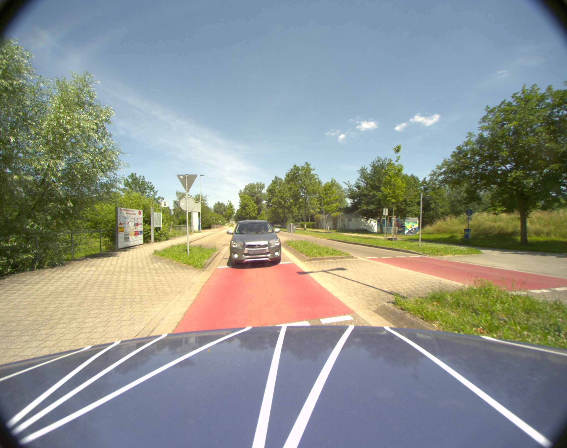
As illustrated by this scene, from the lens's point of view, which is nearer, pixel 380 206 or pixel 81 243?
pixel 81 243

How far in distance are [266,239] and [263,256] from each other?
886 mm

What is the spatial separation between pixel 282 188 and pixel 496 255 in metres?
38.1

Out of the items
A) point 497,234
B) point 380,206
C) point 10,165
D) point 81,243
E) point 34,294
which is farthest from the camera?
point 380,206

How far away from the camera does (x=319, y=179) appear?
34035mm

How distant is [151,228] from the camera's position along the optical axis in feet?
42.0

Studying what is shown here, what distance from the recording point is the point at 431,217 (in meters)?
56.8

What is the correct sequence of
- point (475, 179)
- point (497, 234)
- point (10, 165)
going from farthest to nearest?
point (497, 234)
point (475, 179)
point (10, 165)

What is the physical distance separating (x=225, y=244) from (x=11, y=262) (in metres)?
9.74

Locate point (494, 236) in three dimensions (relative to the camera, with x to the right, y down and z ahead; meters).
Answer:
(17.86, 0.87, 16.91)

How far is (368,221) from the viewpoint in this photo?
3544 centimetres

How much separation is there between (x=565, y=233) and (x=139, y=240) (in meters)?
28.5

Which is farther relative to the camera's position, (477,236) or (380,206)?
(380,206)

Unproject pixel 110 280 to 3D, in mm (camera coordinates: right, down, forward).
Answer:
(-4920, 1529, 5615)

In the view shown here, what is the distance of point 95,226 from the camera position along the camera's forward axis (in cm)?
1131

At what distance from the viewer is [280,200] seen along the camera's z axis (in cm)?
4761

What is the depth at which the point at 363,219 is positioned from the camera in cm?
3518

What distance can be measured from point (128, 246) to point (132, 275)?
5.86 meters

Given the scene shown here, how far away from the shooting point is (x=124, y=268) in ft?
22.6

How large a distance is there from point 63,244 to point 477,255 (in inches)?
722

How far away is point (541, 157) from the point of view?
40.4ft

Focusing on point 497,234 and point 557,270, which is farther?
point 497,234

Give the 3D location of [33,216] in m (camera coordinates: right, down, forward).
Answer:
(-9.20, -0.36, 7.30)
